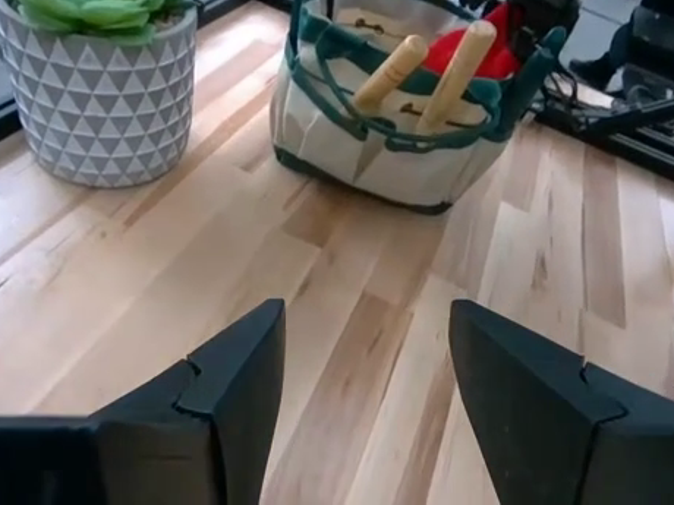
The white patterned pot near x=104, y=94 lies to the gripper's left.
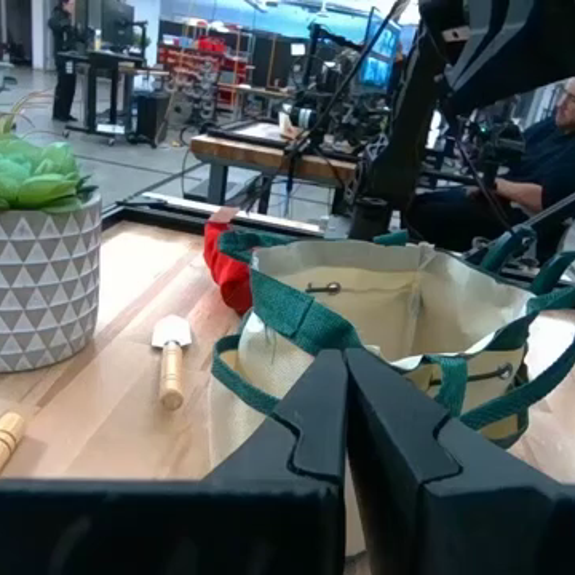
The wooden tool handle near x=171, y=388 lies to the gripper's left.
